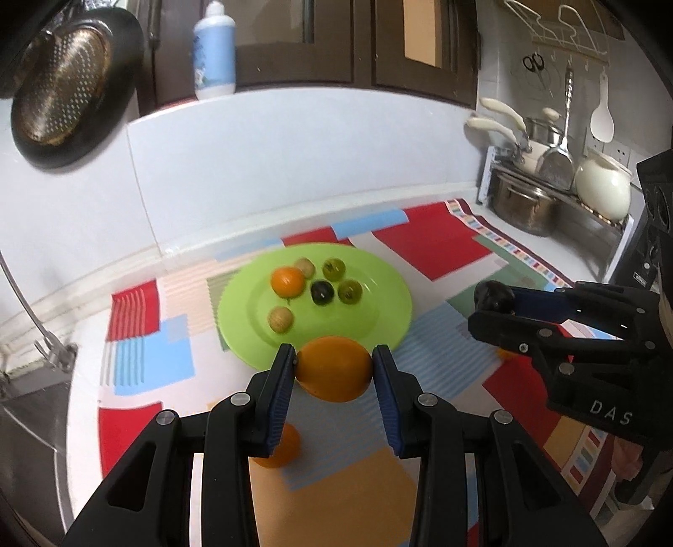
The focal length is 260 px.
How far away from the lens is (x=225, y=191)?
0.326 m

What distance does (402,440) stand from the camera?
0.214 feet

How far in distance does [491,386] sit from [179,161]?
1.476 ft

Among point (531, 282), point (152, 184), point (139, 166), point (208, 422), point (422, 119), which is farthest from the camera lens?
point (422, 119)

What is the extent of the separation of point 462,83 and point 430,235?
44.7 centimetres

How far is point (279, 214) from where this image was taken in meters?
0.387

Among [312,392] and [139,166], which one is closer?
[312,392]

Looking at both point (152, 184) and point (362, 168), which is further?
point (362, 168)

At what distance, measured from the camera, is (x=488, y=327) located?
118 millimetres

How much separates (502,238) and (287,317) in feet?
1.502

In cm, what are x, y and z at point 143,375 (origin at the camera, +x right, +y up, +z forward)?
(-21.0, -9.9, 21.6)

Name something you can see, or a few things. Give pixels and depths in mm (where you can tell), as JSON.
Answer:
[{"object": "white kettle", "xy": [601, 182]}, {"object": "white backsplash", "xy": [294, 168], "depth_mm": 355}, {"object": "orange fruit", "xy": [334, 368], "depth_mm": 105}, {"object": "green plate", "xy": [378, 316], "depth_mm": 276}]

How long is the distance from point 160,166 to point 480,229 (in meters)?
0.575

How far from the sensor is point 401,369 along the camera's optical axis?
23.4cm

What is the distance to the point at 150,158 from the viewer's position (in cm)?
24.3

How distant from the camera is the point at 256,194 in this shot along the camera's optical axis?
35.3 cm

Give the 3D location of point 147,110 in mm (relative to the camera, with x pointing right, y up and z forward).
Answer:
(-274, 257, 237)

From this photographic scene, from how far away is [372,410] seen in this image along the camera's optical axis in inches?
7.96
